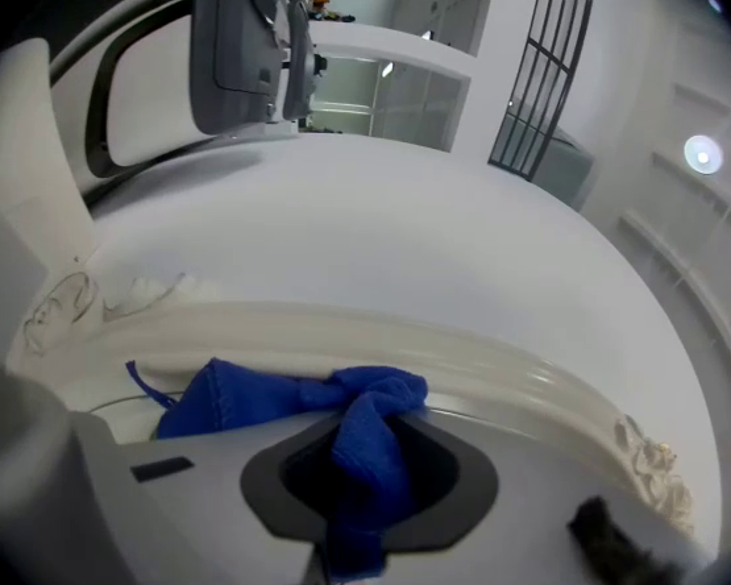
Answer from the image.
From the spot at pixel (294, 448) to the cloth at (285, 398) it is 1.5 inches.
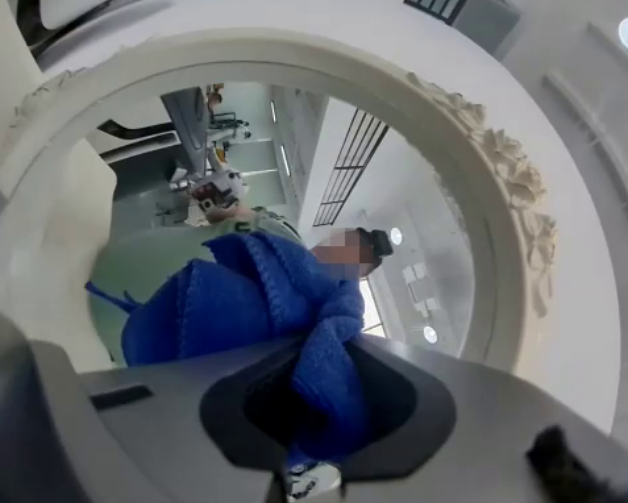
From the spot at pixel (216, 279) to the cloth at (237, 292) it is 0.5 inches.
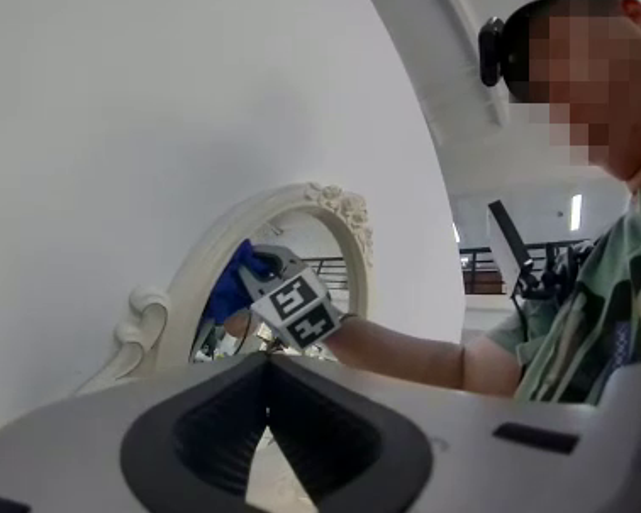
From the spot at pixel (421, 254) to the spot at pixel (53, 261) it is 47.9 inches.
